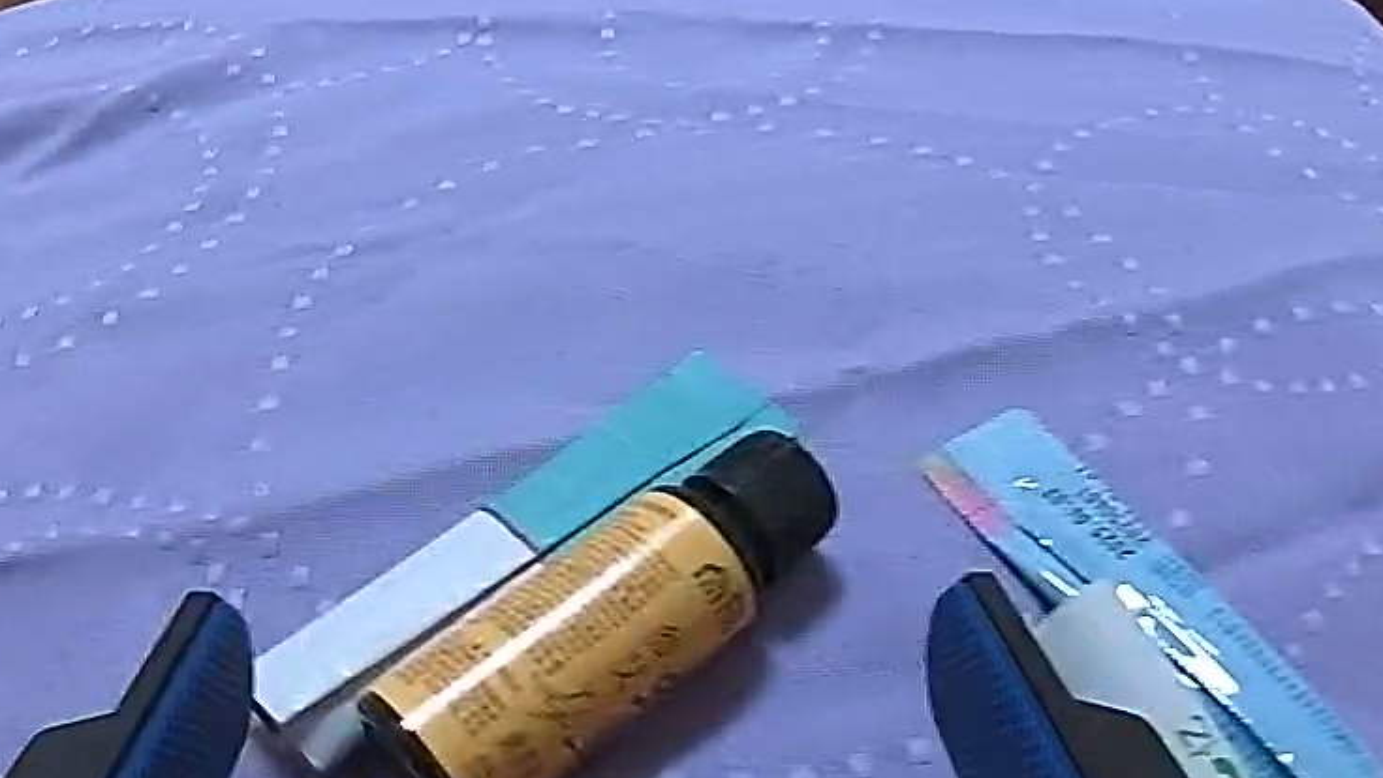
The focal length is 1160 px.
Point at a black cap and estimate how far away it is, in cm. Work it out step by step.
Position in the image: (763, 491)
Opposite edges: (721, 453), (810, 548)
Size in pixels = √((810 - 721)² + (548 - 453)²) = 130 px
Real size ≈ 1.8 cm
Distance = focal length × real size / size in pixels = 1160 × 1.8 / 130 = 16.1 cm
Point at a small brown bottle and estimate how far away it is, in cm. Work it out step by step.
Position in the image: (555, 660)
Opposite edges: (556, 550), (664, 693)
Size in pixels = √((664 - 556)² + (693 - 550)²) = 179 px
Real size ≈ 2.3 cm
Distance = focal length × real size / size in pixels = 1160 × 2.3 / 179 = 14.9 cm
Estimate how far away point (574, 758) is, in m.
0.136
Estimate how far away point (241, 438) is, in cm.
19.4
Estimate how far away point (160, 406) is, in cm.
20.0
